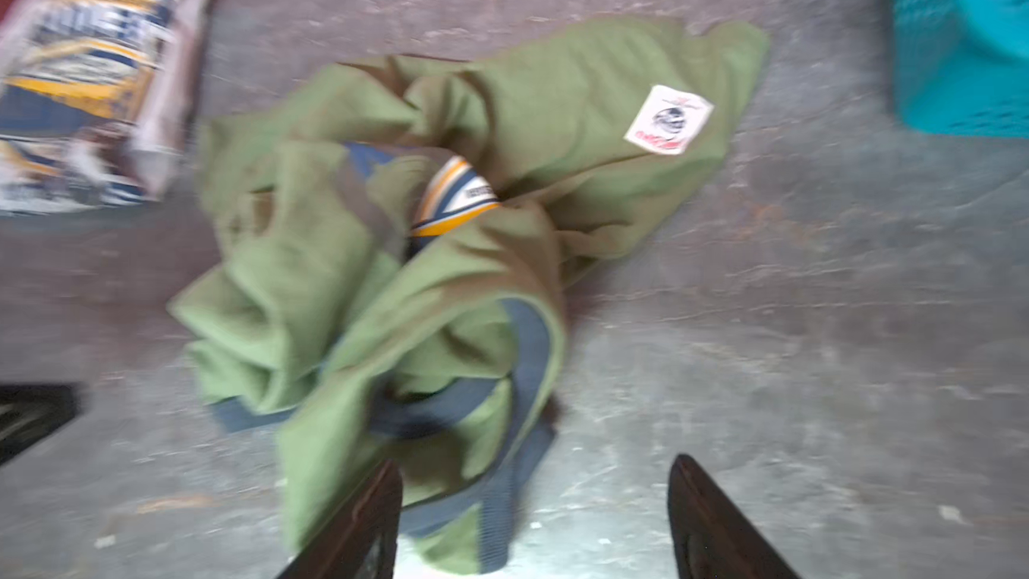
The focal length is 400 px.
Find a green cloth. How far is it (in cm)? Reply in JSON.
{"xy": [316, 312], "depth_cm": 17.6}
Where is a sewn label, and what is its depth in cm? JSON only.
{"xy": [673, 115], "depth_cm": 27.3}
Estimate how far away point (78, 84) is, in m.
0.366
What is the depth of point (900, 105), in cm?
23.1
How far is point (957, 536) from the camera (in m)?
0.190
